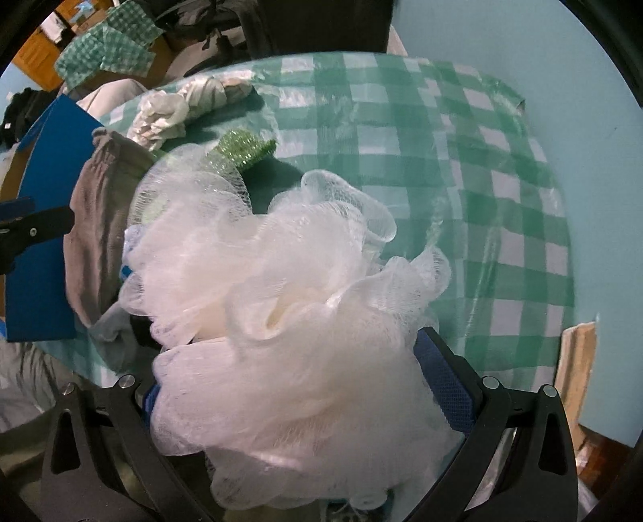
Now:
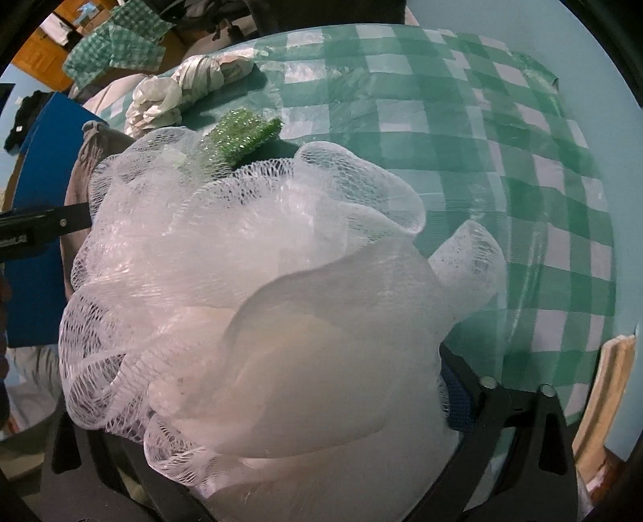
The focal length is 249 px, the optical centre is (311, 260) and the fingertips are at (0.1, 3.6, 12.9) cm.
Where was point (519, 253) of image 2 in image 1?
[475, 252]
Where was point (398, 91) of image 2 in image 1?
[376, 118]
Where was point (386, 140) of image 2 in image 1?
[363, 161]
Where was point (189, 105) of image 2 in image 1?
[192, 120]
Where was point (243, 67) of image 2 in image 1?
[244, 90]
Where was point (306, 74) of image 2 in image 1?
[298, 100]
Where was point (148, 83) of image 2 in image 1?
[157, 97]
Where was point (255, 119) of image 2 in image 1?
[253, 139]
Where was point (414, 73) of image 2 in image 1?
[391, 102]
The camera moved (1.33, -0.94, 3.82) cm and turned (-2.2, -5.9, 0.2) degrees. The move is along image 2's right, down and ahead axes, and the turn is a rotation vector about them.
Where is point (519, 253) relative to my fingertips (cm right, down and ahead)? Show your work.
Same point in image 1: (475, 252)
Lens distortion: too large to triangulate
Estimated depth ≈ 13.6 cm
Right of the camera ≈ 15.5 cm
Down from the camera ≈ -0.5 cm
Offset = (right, down, depth) − fingertips = (15.5, -0.5, 13.6) − (0.1, 3.6, 12.9) = (15.4, -4.1, 0.7) cm
Between the fingers? no
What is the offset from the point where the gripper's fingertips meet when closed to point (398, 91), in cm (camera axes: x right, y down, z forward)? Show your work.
Same point in image 1: (376, 118)
Lens distortion: too large to triangulate
Estimated depth ≈ 16.5 cm
Right of the camera ≈ 7.4 cm
Down from the camera ≈ -14.3 cm
Offset = (right, down, depth) − fingertips = (7.4, -14.3, 16.5) − (0.1, 3.6, 12.9) = (7.3, -17.9, 3.6) cm
Between the fingers? no
